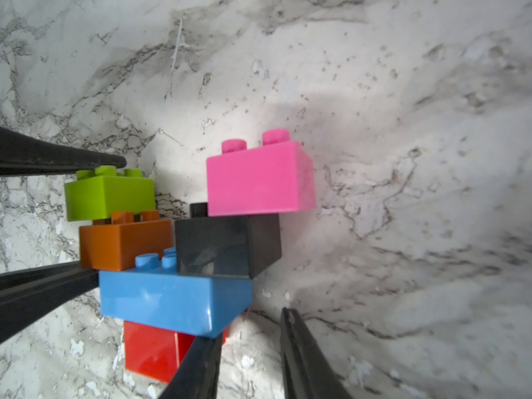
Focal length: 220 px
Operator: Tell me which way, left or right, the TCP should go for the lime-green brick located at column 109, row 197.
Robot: left
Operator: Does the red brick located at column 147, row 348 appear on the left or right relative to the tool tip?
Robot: left
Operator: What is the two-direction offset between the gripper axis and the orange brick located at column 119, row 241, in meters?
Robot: left by 0.056 / up by 0.028
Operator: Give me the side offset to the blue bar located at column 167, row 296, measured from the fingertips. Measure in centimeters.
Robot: left by 3.0
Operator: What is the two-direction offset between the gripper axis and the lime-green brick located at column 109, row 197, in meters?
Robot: left by 0.066 / up by 0.041
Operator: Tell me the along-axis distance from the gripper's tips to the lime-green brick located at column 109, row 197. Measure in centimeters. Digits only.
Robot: 3.2
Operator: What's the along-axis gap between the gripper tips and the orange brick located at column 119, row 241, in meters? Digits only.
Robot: 0.016
